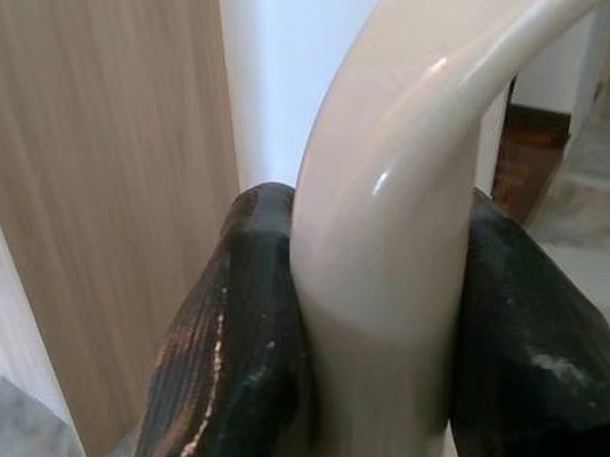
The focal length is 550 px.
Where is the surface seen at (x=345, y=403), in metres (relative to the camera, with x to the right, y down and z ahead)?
(0.005, 0.021, 0.066)

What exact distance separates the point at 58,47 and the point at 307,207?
2.339 feet

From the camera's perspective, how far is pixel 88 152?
0.75 metres

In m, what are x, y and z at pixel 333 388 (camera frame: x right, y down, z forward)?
(0.003, 0.019, 0.065)

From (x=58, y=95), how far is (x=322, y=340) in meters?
0.72

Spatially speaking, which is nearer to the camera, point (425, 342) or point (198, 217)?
point (425, 342)

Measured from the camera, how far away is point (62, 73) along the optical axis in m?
0.68

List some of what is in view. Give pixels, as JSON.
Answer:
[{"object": "dustpan handle", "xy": [403, 204]}]

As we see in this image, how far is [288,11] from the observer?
0.81m

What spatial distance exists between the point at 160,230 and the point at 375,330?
0.87m

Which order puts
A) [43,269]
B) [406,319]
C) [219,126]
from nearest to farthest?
[406,319] → [43,269] → [219,126]

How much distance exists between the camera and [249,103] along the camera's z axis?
0.93 meters

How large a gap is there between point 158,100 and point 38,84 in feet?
0.63

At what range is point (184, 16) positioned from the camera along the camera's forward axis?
0.81 m

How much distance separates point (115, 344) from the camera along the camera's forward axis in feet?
2.91

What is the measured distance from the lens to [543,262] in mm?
64

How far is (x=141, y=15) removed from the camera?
2.474 ft
